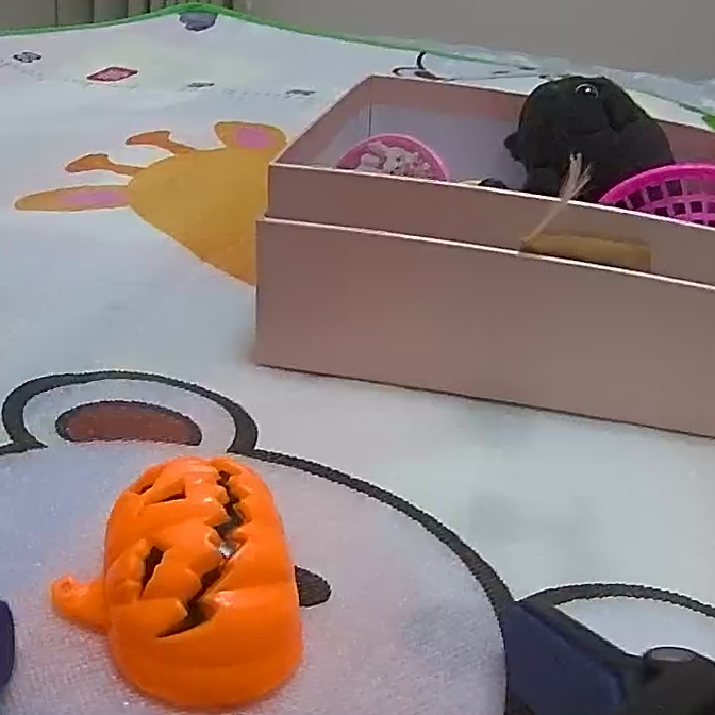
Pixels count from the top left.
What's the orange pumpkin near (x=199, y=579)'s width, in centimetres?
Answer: 4.9 cm
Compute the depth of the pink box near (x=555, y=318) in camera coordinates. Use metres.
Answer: 0.221 m
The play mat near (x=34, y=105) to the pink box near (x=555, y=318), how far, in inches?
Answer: 21.0 in
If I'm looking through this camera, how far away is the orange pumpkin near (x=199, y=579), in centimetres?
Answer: 14.1 cm
